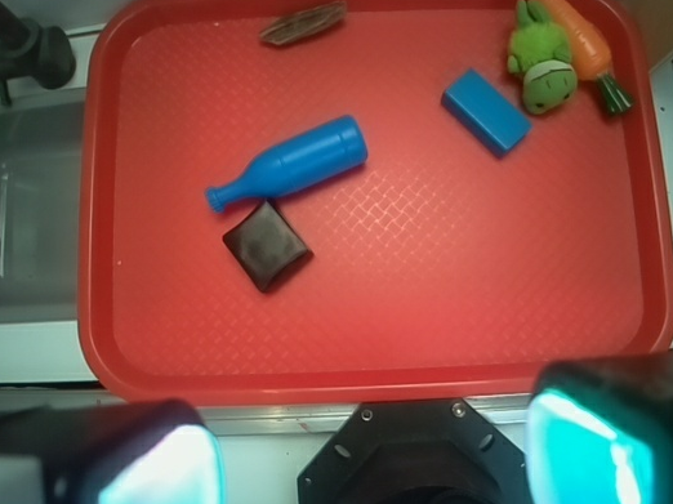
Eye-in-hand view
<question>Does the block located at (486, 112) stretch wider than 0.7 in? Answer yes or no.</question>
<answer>Yes</answer>
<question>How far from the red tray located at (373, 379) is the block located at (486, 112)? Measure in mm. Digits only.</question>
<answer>199</answer>
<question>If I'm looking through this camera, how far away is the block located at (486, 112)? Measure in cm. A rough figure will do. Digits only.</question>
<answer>29</answer>
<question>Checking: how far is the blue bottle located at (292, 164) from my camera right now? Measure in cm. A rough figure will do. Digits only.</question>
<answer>28</answer>
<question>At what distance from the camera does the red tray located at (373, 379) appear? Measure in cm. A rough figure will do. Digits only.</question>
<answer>28</answer>
